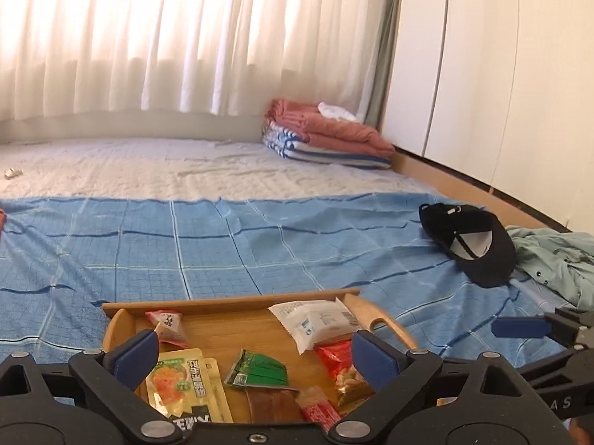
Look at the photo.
Which one is farther, camera-wise: the black cap or the white packet at (312,322)?

The black cap

Guess the length of the green packet at (255,370).

0.057 metres

Calculate the distance from the black cap at (470,234) to the green packet at (255,370).

0.734 metres

What distance is the green packet at (255,370) from the camera at?

0.328 metres

